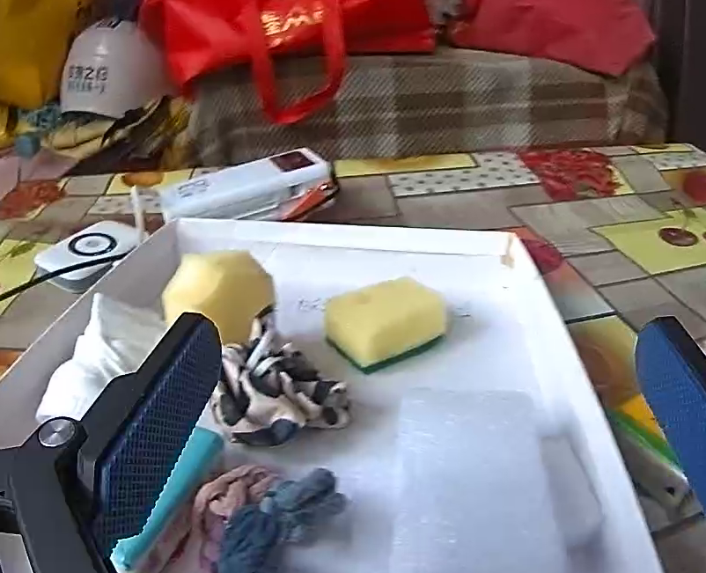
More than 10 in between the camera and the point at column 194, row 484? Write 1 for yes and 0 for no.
0

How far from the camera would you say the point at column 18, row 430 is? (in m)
Maybe 0.207 m.

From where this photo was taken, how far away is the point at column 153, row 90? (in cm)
Close to 77.9 cm.

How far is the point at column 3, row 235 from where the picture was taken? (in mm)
It's roughly 420 mm from the lens.

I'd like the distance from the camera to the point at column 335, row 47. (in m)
About 0.628 m.

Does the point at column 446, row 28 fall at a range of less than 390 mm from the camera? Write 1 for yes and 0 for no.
0

